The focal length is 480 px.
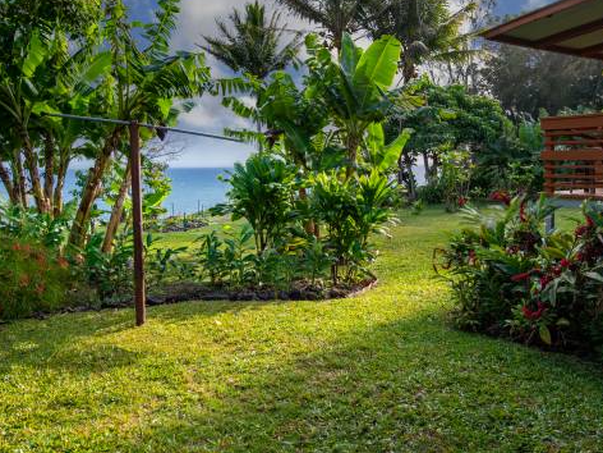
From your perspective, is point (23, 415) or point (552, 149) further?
point (552, 149)

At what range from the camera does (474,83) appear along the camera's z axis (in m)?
28.1

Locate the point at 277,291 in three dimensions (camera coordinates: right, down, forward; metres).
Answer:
(-0.28, 0.74, 5.72)

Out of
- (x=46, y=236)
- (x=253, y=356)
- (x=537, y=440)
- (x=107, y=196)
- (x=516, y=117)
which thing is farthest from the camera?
(x=516, y=117)

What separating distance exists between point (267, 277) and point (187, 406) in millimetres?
2861

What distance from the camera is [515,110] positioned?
88.3 feet

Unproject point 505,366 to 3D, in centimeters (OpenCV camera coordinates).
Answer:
(145, 98, 354)

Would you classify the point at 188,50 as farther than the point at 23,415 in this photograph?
Yes

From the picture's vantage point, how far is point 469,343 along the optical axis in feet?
13.1

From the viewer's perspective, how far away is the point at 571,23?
263 inches

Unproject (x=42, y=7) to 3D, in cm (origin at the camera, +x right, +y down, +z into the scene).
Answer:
(-305, -259, 538)

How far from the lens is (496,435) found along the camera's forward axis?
2.71 m

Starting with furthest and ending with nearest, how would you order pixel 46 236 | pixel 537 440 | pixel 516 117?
pixel 516 117
pixel 46 236
pixel 537 440

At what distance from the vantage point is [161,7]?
6396mm

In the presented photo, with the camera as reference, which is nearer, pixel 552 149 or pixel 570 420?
pixel 570 420

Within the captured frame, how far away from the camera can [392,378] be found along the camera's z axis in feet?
11.1

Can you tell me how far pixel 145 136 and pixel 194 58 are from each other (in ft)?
4.16

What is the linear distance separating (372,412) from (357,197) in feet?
10.3

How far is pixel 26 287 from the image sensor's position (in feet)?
16.2

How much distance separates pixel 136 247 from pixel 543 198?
3.96 m

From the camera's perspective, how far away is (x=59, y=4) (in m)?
5.26

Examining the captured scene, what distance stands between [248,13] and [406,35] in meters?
7.36

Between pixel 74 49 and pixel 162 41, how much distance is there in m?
1.44
